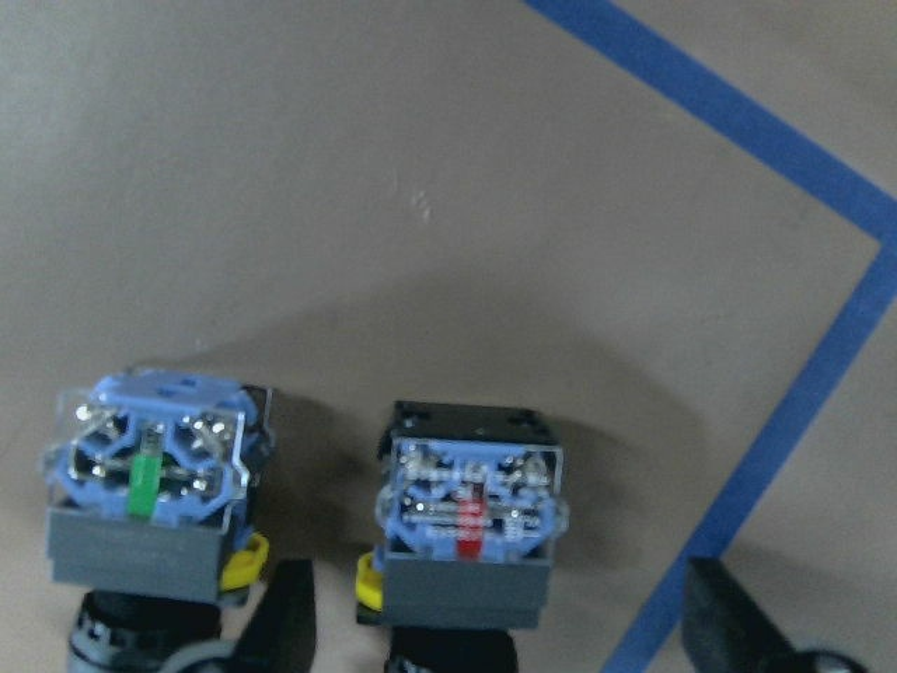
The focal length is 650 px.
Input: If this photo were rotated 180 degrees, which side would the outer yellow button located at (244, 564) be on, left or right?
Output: right
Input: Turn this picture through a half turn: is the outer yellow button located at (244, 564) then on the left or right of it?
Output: right
